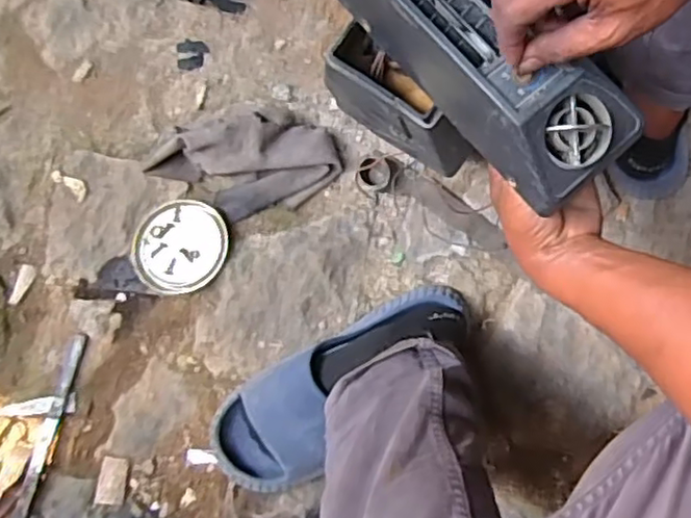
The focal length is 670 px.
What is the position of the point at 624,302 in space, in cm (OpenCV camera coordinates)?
(17.5, 2.8, 40.5)

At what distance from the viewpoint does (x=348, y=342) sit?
706 millimetres

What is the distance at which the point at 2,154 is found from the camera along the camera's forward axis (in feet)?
2.833

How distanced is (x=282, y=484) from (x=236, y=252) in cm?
25.1

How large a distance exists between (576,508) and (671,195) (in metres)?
0.490

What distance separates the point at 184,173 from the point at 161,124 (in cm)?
7.8

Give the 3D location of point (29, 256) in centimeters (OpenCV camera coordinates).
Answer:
(-35.0, -1.0, 85.2)

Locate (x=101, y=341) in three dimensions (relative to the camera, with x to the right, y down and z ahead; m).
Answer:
(-0.262, 0.085, 0.832)

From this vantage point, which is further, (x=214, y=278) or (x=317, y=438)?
(x=214, y=278)

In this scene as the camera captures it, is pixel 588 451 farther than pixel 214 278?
No

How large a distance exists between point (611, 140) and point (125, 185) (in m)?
0.586

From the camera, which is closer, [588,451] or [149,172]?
[588,451]

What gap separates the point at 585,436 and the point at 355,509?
32.7 centimetres

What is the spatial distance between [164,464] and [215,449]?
0.082 m

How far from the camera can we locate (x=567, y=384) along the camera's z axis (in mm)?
730

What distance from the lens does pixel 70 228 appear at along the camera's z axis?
843 millimetres

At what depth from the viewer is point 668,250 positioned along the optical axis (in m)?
0.714

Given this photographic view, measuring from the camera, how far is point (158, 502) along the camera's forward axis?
2.624 ft

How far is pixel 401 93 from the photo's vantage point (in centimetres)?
54.9

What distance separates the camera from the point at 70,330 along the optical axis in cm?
83.6

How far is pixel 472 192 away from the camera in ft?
2.533
